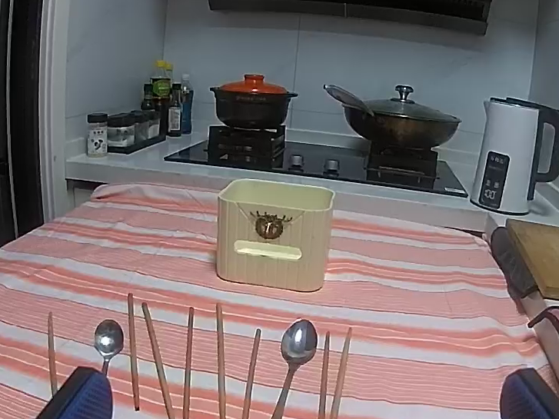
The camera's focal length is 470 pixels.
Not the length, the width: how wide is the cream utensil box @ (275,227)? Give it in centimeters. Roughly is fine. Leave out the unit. 16
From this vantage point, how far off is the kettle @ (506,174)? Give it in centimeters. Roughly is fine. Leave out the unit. 93
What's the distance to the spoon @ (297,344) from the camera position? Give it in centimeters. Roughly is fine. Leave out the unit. 53
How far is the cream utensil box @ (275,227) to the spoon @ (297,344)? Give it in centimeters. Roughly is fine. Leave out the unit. 19
